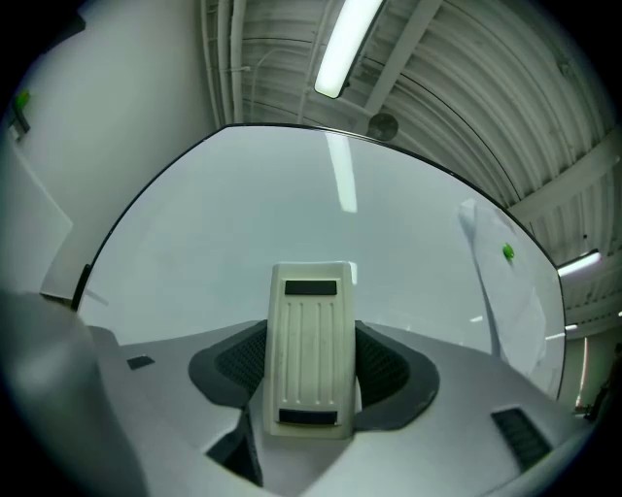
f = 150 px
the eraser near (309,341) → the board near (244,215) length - 15.1 centimetres
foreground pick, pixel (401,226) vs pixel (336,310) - Pixel (336,310)
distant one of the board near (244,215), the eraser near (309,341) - The board
